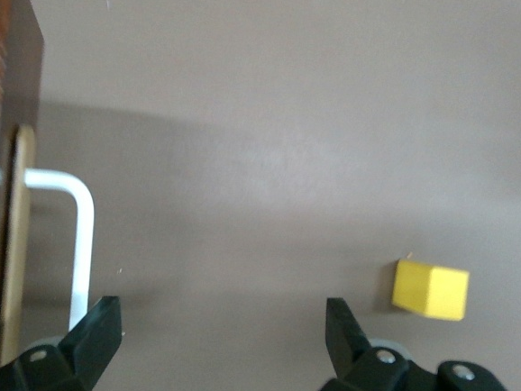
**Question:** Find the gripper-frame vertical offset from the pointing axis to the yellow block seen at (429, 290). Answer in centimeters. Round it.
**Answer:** Down by 6 cm.

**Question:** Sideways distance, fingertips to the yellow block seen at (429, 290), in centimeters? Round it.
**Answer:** Right by 19 cm.

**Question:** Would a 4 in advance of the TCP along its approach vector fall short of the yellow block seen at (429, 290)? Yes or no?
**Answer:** Yes.

